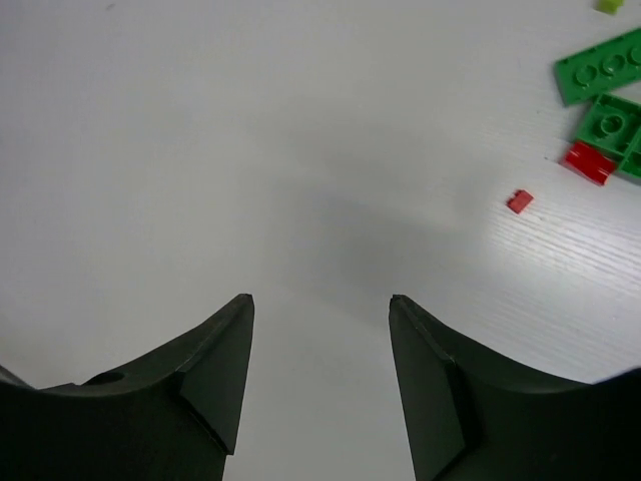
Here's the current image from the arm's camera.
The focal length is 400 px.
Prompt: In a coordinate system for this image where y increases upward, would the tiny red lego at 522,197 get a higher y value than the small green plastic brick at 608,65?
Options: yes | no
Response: no

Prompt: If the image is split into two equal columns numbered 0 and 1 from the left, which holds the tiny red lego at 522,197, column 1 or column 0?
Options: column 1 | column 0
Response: column 1

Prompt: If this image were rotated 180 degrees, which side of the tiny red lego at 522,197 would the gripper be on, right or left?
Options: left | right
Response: right

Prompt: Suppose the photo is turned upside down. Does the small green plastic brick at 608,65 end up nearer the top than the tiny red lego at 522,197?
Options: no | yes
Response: no

